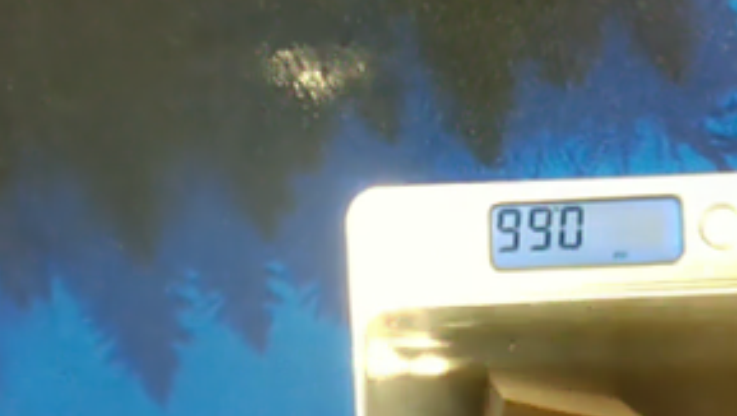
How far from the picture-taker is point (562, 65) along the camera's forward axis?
0.263 meters

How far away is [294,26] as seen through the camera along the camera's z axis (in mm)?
263

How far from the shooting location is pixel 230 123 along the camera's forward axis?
263 mm

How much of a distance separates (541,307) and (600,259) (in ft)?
0.055

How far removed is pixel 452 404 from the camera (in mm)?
253

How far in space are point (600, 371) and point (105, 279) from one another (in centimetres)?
11.3

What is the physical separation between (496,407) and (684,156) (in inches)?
3.08

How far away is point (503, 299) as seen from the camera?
25.3 centimetres

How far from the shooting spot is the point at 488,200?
0.254 meters

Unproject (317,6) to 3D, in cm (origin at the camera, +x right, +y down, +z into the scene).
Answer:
(-1.2, -4.6, 26.3)

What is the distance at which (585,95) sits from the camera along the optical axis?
0.263m

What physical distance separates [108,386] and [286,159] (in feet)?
0.215

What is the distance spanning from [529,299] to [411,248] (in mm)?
28

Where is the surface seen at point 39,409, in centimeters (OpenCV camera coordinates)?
(-7.5, 4.6, 26.4)

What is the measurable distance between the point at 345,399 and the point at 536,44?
9.2 cm

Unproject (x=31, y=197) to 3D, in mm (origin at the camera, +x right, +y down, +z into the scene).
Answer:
(-76, -2, 263)

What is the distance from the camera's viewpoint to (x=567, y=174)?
0.864ft

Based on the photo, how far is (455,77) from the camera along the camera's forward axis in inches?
10.36
